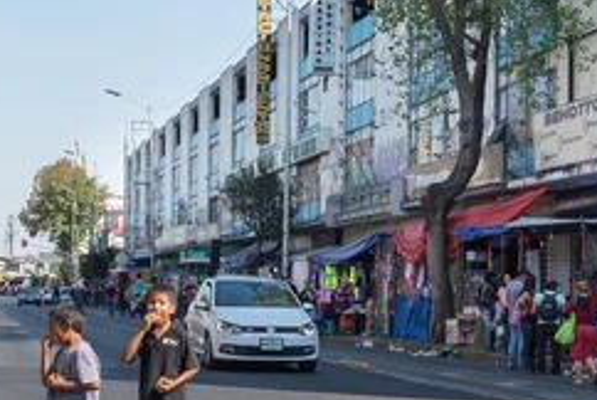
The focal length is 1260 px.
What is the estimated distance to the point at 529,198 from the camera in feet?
96.8

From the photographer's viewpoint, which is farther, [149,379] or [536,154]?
[536,154]

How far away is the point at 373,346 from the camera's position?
106 feet

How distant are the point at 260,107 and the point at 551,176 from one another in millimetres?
27364

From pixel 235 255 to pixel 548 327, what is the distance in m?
38.7

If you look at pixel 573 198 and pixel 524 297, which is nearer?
pixel 524 297

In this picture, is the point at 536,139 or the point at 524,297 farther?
the point at 536,139

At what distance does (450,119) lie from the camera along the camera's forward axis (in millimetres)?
37361

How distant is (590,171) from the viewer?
28.3 m

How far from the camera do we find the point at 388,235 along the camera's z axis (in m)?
40.0

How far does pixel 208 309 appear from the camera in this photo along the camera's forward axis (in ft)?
69.1

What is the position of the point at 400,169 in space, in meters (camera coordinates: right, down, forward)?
(3.26, -0.98, 41.02)

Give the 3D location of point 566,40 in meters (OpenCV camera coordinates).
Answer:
(6.10, -3.63, 29.69)

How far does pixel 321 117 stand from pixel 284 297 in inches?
1210

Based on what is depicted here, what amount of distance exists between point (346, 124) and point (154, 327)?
4054cm

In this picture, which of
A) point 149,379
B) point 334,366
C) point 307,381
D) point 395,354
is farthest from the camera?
point 395,354

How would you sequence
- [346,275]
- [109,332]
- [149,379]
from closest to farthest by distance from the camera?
[149,379], [109,332], [346,275]

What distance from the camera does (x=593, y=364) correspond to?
65.2 ft

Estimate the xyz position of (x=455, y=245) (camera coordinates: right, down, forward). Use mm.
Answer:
(4312, 1275, 35351)

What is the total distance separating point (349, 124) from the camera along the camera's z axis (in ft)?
157

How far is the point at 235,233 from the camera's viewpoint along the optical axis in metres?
60.6

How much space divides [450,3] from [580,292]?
11.4 meters

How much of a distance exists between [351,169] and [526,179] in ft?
51.1
